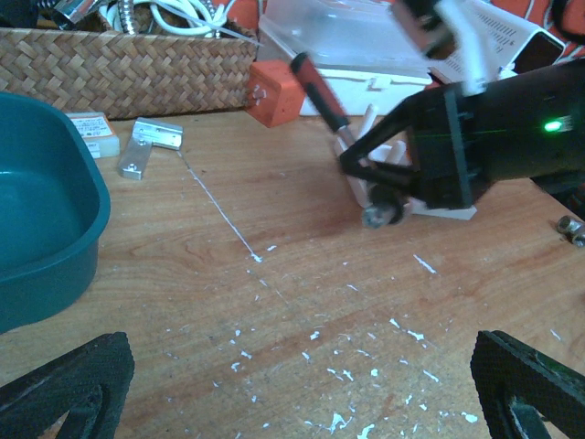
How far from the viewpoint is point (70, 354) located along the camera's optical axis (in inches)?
3.04

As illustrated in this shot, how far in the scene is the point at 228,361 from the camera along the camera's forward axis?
226 millimetres

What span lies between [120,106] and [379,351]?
32.6cm

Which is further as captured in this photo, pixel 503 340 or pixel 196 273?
pixel 196 273

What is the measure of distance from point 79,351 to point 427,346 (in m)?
0.264

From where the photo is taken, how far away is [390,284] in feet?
1.051

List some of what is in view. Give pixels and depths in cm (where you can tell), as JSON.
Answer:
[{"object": "orange block", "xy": [274, 91], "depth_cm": 42.1}, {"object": "white fixture", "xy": [456, 213]}, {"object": "wicker basket", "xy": [119, 55], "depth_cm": 31.5}]

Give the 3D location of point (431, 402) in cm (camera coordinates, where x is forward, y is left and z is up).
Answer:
(24.9, -9.4, -12.6)

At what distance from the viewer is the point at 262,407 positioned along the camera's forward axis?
21.3cm

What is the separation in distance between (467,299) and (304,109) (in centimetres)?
31.3

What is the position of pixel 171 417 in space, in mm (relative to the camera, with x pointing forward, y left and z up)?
(195, 70, -107)

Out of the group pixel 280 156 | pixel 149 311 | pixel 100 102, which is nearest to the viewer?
pixel 149 311

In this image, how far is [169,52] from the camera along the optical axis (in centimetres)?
34.1

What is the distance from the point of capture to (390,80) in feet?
1.714

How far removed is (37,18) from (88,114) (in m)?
0.079

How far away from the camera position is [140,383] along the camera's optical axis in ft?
0.661

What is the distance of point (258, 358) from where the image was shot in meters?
0.234
